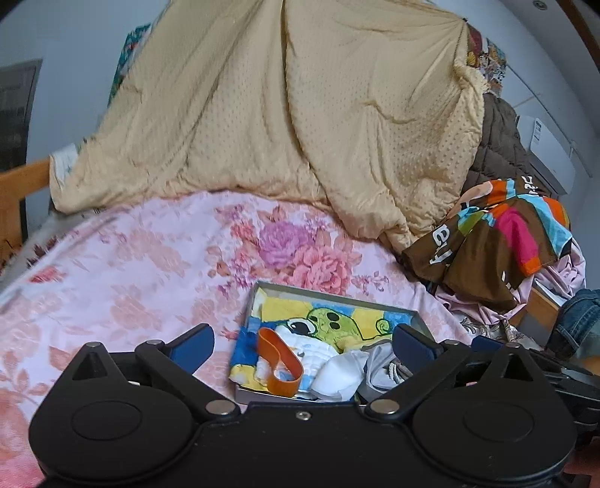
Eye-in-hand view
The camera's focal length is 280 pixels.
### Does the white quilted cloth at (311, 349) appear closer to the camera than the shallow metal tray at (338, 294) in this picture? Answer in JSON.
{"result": true}

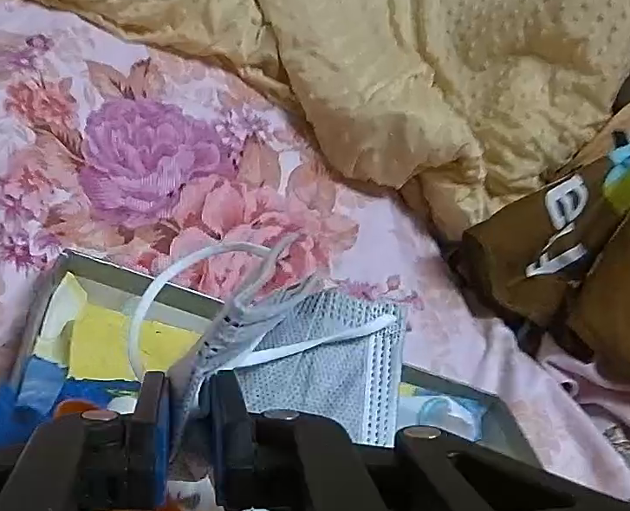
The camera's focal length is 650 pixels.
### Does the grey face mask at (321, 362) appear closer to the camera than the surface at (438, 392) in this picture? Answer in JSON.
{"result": true}

